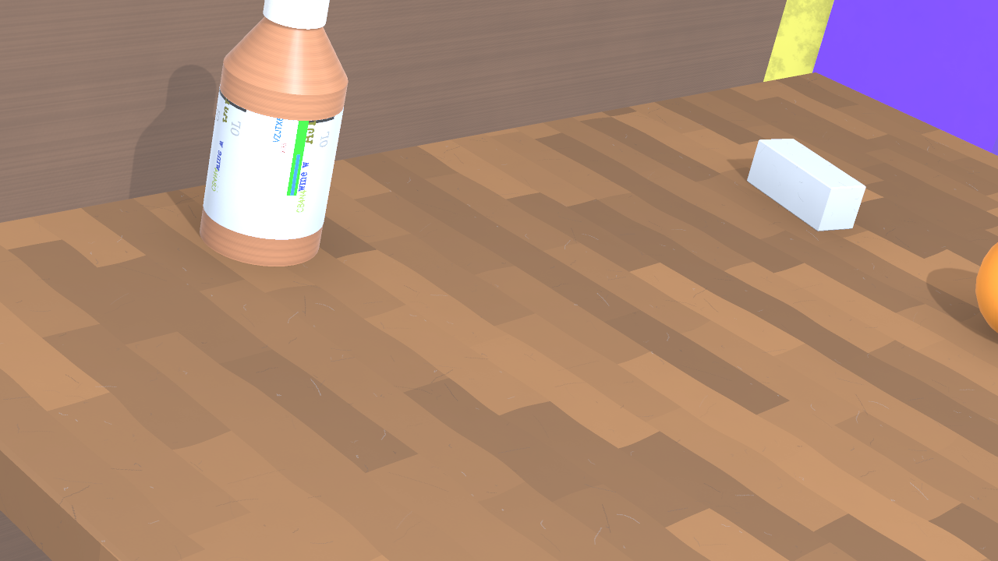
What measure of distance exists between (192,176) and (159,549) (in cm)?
38.4

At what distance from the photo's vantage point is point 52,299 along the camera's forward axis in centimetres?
75.8

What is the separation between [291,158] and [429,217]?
133 millimetres

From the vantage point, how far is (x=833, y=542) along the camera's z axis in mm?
711

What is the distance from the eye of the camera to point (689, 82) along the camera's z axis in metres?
1.284

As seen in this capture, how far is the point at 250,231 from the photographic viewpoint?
2.692ft

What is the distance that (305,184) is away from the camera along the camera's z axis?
32.15 inches

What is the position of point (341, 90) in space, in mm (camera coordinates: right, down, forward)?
(-76, -91, 808)

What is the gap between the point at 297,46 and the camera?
0.793 meters

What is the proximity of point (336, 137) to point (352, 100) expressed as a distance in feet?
0.676

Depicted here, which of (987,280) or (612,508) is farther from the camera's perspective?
(987,280)

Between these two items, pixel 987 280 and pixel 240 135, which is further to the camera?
pixel 987 280

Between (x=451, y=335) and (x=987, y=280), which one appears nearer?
(x=451, y=335)

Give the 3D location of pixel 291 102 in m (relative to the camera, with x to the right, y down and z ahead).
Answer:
(-0.097, -0.083, 0.792)

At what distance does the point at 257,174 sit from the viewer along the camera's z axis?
807mm

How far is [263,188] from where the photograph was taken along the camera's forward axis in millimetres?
810

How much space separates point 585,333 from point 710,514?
0.496 ft

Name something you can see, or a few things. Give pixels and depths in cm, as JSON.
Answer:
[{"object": "bottle", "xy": [274, 139], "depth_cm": 79.9}]
